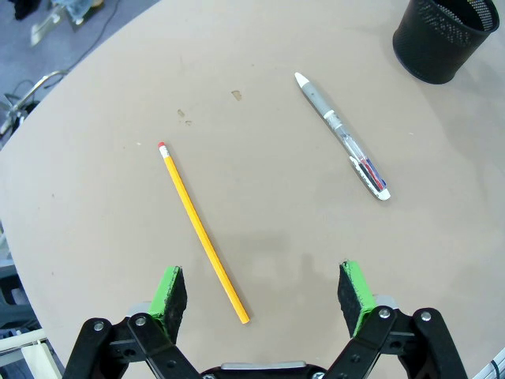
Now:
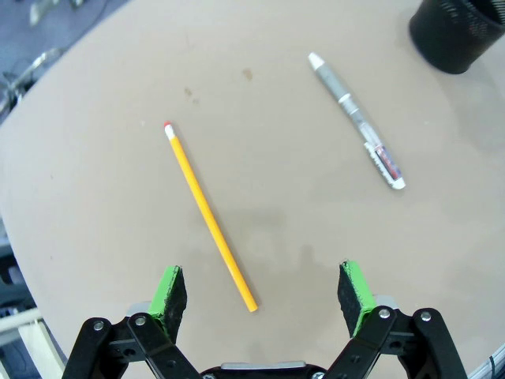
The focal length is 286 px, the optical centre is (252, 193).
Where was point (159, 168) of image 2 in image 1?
[154, 186]
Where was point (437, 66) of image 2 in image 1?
[421, 78]
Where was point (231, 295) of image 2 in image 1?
[224, 308]
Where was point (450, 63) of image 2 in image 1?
[434, 74]
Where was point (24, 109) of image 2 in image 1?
[25, 129]
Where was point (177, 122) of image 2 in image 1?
[171, 143]
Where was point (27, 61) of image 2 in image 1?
[29, 84]
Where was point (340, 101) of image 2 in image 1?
[325, 117]
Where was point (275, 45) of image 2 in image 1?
[262, 66]
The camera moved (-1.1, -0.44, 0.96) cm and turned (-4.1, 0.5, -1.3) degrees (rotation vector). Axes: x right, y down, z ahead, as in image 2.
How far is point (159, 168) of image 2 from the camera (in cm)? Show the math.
Same point in image 1: (154, 186)
Lens distortion: small
Corrected for the turn = (154, 186) rotated by (4.1, -0.5, 1.3) degrees = (151, 163)
Disparity in x = 151 - 159 = -8 px, too small to triangulate
Depth by eye ≈ 25.5 cm
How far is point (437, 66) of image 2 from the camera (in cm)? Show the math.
Same point in image 1: (421, 78)
Lens distortion: too large to triangulate
Depth by eye ≈ 22.0 cm
